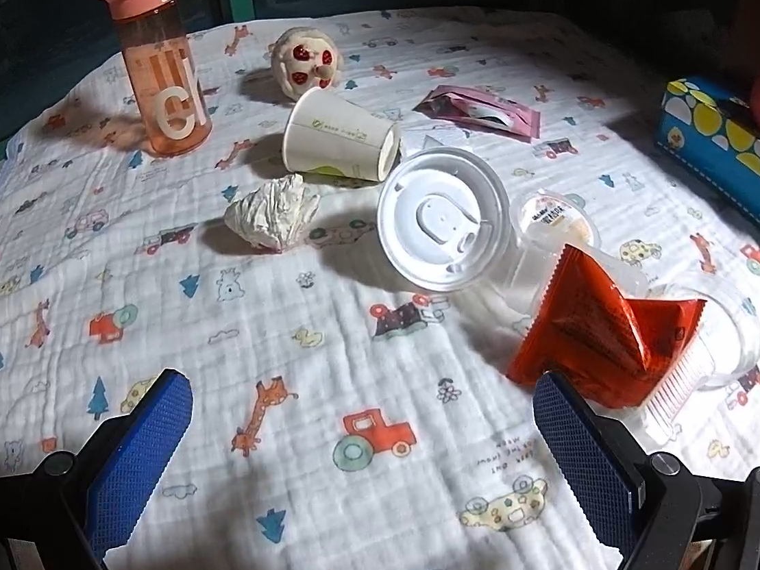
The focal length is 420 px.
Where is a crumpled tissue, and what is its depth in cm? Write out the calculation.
Location: (272, 217)
Edges: (239, 236), (317, 193)
Size in pixels = sqrt((317 - 239)**2 + (236 - 193)**2) = 89 px
Real size ~ 6.5 cm
Distance from the camera = focal length * real size / size in pixels = 420 * 6.5 / 89 = 30.7 cm
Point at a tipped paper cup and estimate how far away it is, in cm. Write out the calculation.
Location: (340, 142)
Edges: (338, 176), (348, 100)
Size in pixels = sqrt((348 - 338)**2 + (176 - 100)**2) = 77 px
Real size ~ 6.5 cm
Distance from the camera = focal length * real size / size in pixels = 420 * 6.5 / 77 = 35.5 cm
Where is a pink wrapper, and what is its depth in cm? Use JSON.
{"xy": [481, 111], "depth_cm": 39.7}
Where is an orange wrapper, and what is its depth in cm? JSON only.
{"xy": [601, 333], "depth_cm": 19.3}
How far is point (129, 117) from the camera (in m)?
0.491
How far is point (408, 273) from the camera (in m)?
0.273
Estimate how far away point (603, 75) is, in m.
0.521
